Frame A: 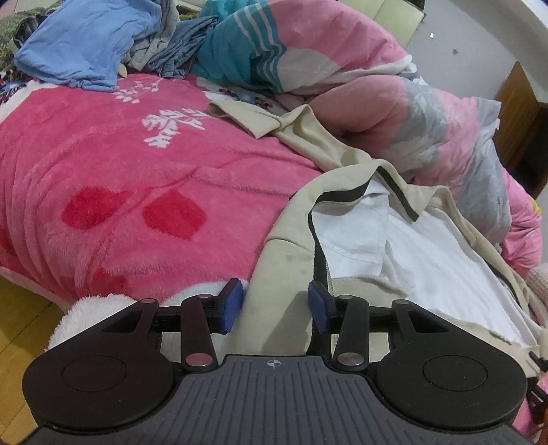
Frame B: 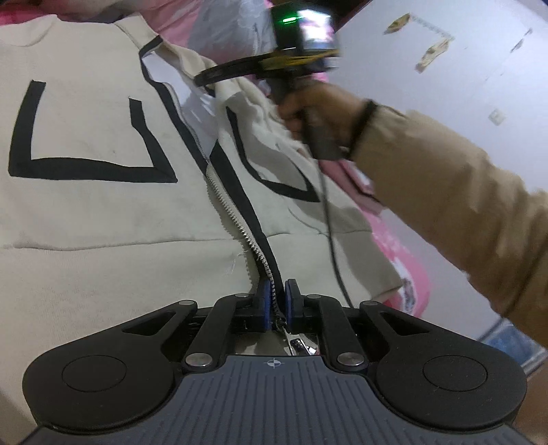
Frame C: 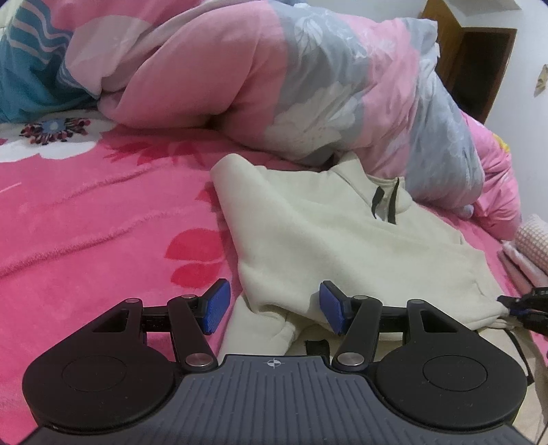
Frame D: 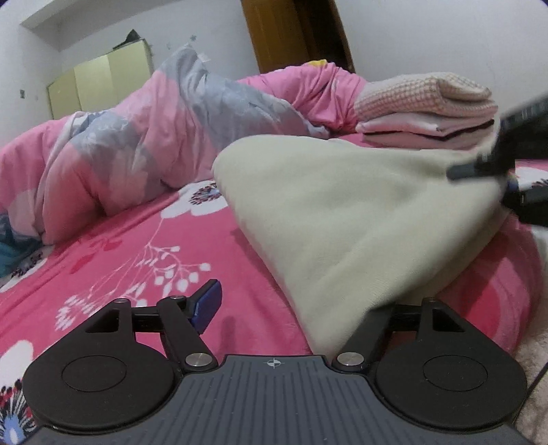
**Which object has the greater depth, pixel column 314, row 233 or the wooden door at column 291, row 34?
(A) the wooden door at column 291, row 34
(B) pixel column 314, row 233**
(A)

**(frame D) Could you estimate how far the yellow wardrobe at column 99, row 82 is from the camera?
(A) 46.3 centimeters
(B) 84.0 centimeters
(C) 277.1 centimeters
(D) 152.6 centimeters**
(D)

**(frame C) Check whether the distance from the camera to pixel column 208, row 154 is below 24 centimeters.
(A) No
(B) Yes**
(A)

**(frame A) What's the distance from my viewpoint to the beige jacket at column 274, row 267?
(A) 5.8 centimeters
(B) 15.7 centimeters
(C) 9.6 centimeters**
(B)

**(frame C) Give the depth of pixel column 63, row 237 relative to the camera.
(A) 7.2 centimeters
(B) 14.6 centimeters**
(B)

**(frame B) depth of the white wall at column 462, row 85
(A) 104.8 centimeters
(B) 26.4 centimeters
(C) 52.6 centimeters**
(A)

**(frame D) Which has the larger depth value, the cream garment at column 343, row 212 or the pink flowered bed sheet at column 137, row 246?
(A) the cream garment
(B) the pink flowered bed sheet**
(B)

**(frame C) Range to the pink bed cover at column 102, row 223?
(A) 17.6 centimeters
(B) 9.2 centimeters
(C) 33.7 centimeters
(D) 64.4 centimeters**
(A)

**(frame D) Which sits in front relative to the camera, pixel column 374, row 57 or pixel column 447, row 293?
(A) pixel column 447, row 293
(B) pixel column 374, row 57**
(A)

